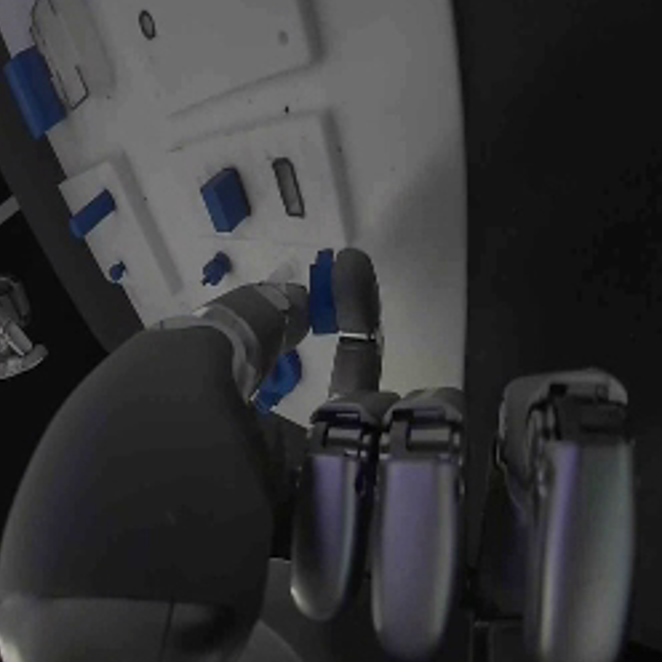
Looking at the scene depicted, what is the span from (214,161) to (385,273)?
0.10 metres

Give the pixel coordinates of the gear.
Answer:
[324,292]

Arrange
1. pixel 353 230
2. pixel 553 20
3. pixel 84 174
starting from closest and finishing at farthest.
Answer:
pixel 553 20 < pixel 353 230 < pixel 84 174

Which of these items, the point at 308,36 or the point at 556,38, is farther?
the point at 308,36

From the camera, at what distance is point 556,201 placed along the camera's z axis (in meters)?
0.12

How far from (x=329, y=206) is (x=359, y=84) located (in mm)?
45

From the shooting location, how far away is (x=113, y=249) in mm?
317

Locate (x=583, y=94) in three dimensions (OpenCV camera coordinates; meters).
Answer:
(0.081, -0.060, 0.093)

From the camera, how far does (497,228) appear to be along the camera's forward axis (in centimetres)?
13.6

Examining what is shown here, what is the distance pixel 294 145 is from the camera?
148 millimetres

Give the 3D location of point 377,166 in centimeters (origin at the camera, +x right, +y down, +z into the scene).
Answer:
(2.0, -5.3, 14.4)

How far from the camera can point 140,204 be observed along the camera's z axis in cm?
25.8

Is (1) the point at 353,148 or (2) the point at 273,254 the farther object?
(2) the point at 273,254

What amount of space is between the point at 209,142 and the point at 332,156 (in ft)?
0.24

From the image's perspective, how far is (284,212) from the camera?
175 millimetres

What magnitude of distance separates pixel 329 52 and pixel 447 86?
4.5 cm

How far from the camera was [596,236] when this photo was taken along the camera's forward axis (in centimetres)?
11.4

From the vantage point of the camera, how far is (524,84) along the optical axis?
0.335 ft
